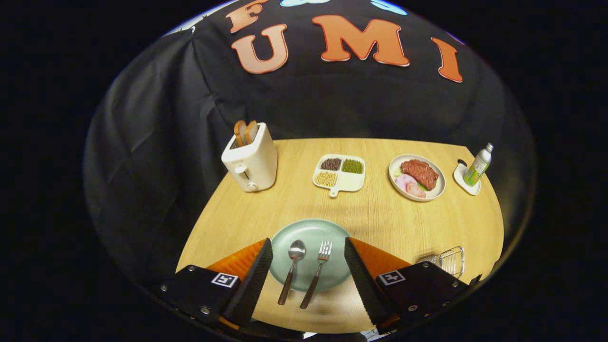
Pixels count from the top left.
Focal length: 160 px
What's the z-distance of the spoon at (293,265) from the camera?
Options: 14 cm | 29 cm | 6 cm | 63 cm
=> 29 cm
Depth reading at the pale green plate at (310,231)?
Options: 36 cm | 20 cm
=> 36 cm
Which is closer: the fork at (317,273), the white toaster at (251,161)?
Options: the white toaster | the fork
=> the fork
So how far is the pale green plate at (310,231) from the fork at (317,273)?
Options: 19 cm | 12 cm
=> 12 cm
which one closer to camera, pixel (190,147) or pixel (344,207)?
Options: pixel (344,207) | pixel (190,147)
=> pixel (344,207)
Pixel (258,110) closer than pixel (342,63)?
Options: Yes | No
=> No
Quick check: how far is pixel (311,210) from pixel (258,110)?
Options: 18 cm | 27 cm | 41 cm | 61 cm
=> 61 cm
